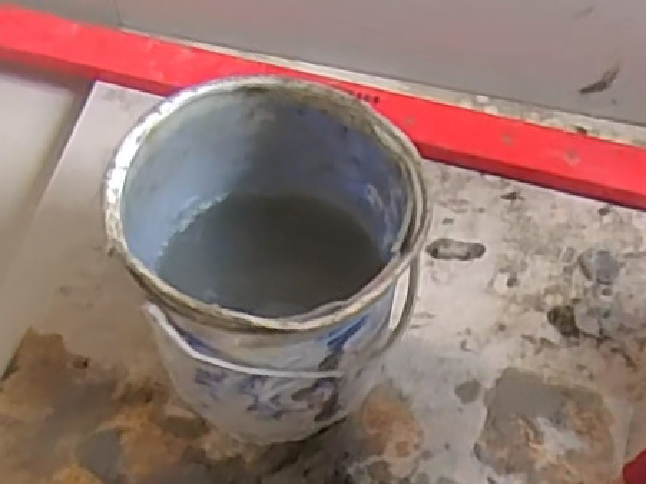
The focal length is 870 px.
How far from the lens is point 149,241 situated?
1.896 ft

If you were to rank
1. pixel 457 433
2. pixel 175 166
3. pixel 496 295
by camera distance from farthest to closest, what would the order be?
pixel 496 295 → pixel 457 433 → pixel 175 166

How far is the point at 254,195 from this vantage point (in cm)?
62.2

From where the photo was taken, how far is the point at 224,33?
79.8 cm

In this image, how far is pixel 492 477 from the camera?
0.600m

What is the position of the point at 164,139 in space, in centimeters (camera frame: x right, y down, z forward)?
(-9.5, -6.1, 52.3)

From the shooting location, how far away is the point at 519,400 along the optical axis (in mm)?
629

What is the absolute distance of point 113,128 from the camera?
762mm

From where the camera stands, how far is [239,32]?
794 millimetres

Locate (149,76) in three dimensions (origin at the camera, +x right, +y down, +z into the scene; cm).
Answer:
(-15.3, -14.6, 77.0)

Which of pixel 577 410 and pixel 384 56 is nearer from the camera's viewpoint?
pixel 577 410

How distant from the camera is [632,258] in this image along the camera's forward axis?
70.8 centimetres

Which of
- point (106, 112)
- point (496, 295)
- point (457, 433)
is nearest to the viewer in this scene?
point (457, 433)

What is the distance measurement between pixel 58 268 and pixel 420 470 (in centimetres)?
32.0

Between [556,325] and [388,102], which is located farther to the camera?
[388,102]

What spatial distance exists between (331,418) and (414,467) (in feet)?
0.224

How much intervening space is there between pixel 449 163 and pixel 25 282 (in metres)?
0.360

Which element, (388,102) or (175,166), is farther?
(388,102)

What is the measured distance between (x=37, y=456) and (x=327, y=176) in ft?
0.908

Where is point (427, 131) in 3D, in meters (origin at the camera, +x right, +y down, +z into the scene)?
(0.089, -0.094, 0.736)

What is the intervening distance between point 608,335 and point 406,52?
30.1cm

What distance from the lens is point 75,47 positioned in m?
0.778

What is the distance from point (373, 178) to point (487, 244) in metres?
0.181
